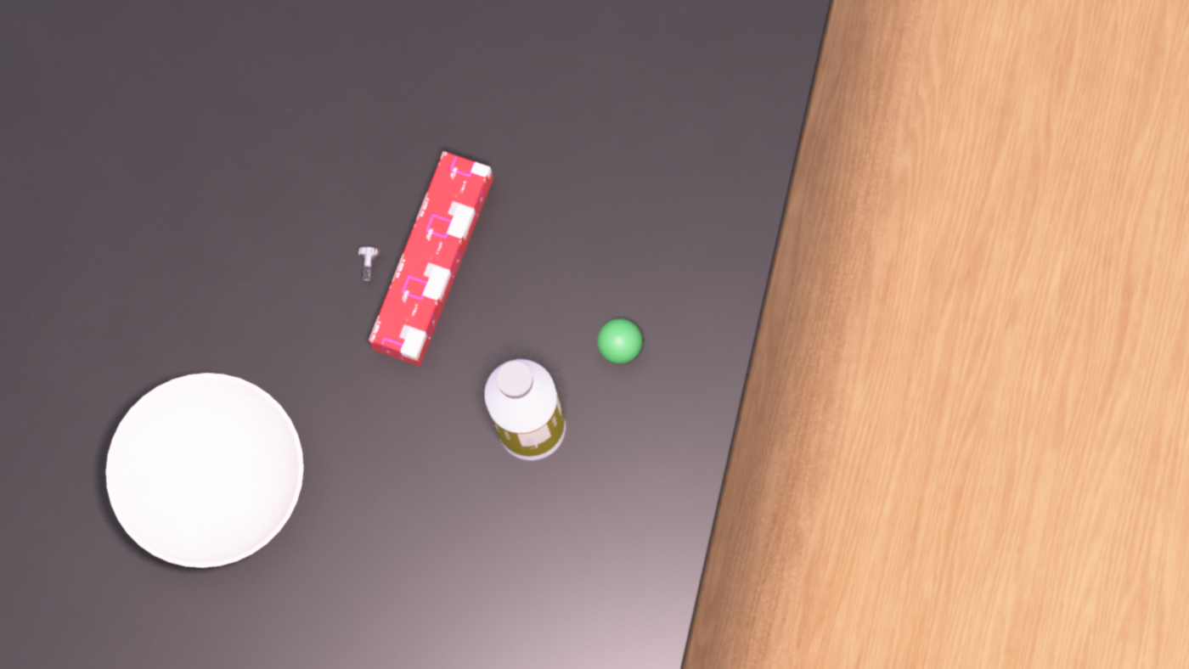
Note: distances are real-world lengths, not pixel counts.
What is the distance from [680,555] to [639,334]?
7.82 inches

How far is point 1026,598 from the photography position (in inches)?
187.56

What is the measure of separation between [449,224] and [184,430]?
0.979ft

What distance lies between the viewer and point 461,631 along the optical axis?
4.030 meters

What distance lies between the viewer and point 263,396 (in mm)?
4046

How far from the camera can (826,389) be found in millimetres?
4831

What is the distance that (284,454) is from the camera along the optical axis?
13.301 ft

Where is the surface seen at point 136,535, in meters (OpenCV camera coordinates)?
(-0.402, 0.176, 4.023)

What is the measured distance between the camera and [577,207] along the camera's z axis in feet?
13.504

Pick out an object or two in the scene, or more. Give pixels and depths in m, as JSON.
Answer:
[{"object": "bowl", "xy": [205, 469], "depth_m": 4.076}, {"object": "box", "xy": [431, 258], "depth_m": 4.075}]

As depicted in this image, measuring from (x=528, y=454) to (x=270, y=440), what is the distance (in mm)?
231

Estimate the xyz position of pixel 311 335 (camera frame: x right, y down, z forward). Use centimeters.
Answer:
(-25.3, 0.1, 410.3)

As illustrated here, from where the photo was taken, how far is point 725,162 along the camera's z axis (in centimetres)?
411.7

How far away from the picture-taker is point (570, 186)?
4.121m

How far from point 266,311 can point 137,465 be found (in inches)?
7.18
